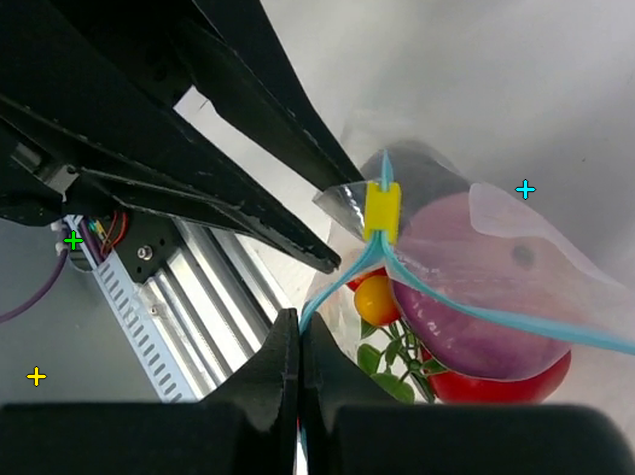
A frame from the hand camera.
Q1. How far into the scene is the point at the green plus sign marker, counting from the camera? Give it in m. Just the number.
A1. 0.499

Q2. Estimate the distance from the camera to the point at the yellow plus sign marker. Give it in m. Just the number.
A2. 0.524

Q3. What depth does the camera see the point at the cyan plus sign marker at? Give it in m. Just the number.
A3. 0.295

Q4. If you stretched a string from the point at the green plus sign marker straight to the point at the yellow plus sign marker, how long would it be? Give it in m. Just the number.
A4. 0.169

